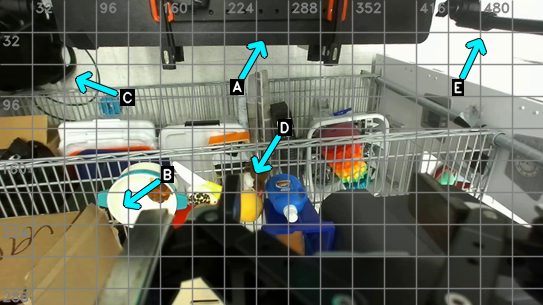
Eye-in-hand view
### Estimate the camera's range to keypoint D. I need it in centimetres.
It's roughly 62.2 cm from the lens.

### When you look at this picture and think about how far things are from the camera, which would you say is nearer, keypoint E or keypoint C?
Pretty sure it's keypoint E.

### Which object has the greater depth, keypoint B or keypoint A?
Keypoint B is further away.

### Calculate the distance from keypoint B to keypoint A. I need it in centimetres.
~39.7 cm

